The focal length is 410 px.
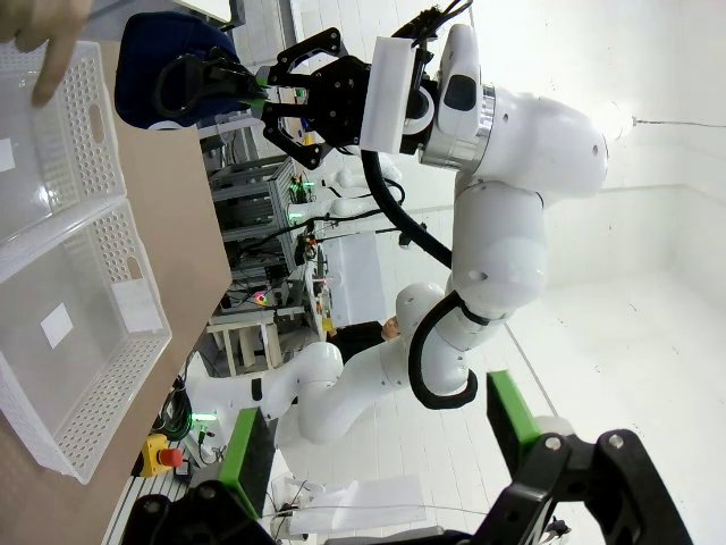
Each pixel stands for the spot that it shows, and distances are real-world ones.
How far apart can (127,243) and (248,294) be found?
240.7 cm

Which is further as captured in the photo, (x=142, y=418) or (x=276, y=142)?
(x=142, y=418)

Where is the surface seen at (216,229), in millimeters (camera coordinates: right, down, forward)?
(-361, -121, 962)

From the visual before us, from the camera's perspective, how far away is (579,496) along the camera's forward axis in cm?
8.9

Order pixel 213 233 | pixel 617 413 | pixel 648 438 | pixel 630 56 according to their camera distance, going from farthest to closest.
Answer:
pixel 630 56 > pixel 617 413 > pixel 648 438 > pixel 213 233

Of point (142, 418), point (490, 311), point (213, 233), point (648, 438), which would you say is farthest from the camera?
point (648, 438)

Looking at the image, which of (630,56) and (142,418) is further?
(630,56)

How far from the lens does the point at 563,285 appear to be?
14.952 feet

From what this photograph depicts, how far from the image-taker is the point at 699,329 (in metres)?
3.228

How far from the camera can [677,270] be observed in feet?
13.503

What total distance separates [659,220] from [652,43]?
2.122 metres

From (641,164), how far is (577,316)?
1919 millimetres

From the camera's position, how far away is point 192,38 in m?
0.222

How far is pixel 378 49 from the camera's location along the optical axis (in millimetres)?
233

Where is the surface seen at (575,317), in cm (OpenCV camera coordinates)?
(228.7, 41.1, 403.6)

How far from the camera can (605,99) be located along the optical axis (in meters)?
3.563

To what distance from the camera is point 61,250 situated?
41.2cm

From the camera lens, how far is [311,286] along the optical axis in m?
2.561

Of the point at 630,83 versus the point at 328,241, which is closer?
the point at 328,241

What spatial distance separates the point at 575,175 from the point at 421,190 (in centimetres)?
395.4

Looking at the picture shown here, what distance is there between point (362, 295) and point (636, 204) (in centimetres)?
363.0

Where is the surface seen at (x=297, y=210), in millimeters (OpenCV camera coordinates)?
(-423, -440, 2600)

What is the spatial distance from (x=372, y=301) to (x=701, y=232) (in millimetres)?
4026
